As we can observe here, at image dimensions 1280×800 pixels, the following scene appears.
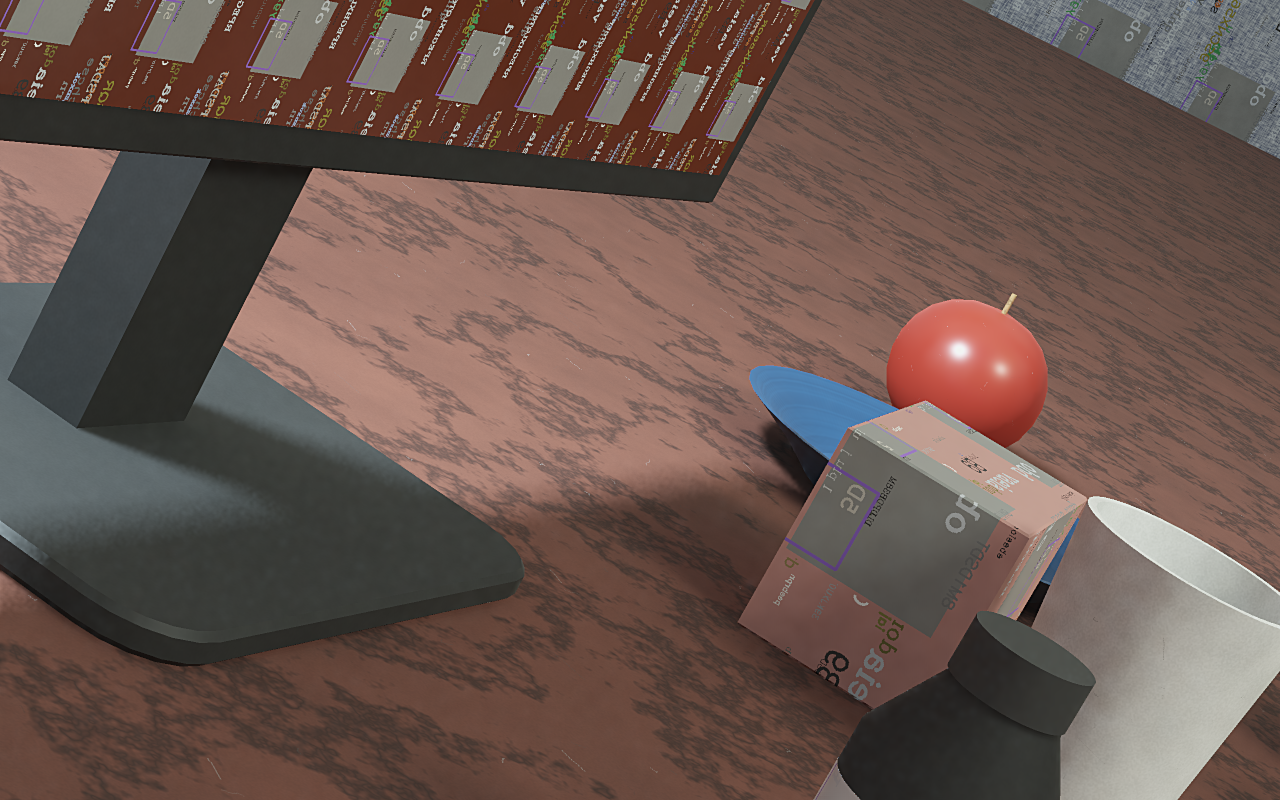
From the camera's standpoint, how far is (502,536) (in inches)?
34.97

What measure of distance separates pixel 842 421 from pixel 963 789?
641mm

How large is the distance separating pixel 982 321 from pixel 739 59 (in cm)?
37.5

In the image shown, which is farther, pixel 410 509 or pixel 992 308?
pixel 992 308

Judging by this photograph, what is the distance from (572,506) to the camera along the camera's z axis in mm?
994

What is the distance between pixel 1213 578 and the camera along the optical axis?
36.31 inches

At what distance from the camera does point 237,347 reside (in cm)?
96.7

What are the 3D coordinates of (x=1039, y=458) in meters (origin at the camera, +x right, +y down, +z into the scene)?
(0.202, 0.030, 1.498)

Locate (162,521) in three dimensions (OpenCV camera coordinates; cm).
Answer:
(-12.2, 3.1, 75.5)

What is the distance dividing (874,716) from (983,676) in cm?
2.9

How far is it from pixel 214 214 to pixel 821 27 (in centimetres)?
237.3

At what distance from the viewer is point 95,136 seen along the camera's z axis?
2.283ft

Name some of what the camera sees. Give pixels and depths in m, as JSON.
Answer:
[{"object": "box", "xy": [907, 551], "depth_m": 0.945}]

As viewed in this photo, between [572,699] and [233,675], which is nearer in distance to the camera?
[233,675]

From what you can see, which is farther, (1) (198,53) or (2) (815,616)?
(2) (815,616)

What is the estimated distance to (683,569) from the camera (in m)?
0.991

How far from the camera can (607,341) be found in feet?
4.095

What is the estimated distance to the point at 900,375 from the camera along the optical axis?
137.2 centimetres
